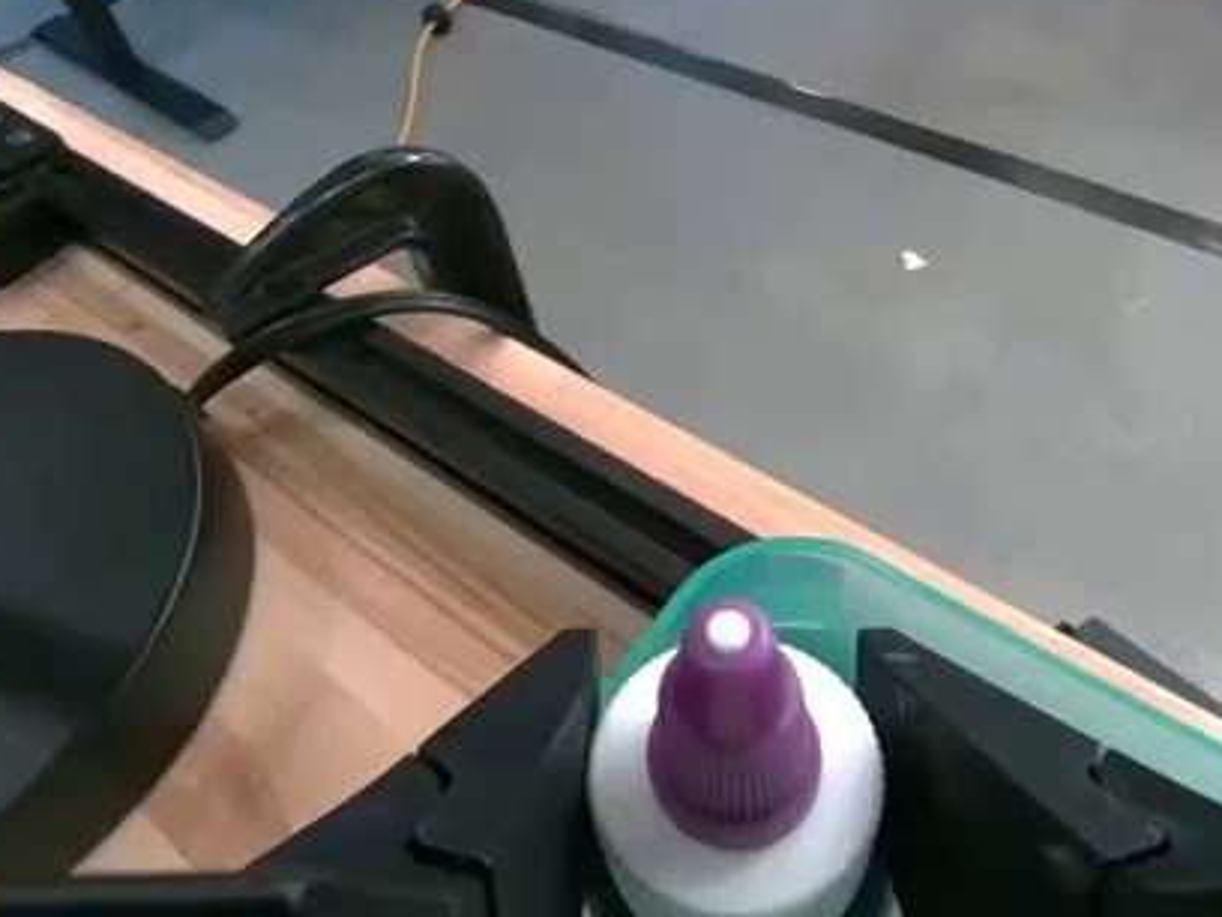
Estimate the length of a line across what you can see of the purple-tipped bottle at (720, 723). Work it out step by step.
Real size ≈ 1.3 cm
Endpoints: (654, 723), (813, 723)
Size in the image = 813 - 654 = 159 px
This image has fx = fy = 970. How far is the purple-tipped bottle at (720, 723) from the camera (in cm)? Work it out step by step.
Distance = focal length * real size / size in the image = 970 * 1.3 / 159 = 7.9 cm
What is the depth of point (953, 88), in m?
1.781
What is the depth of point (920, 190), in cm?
161.7
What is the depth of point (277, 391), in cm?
26.6
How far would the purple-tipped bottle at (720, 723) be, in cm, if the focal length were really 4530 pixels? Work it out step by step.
Distance = focal length * real size / size in the image = 4530 * 1.3 / 159 = 37.0 cm
